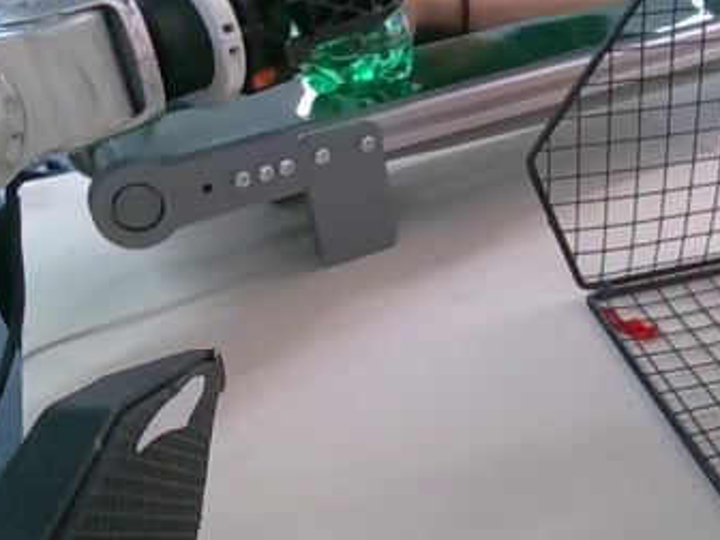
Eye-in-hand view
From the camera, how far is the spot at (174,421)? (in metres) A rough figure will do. approximately 0.08 m
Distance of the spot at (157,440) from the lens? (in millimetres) approximately 80 mm
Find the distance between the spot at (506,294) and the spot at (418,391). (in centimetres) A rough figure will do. approximately 8 cm
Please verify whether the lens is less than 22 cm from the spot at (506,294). no
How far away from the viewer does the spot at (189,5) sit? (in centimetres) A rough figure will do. approximately 36 cm
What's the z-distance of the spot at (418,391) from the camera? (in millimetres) approximately 332 mm
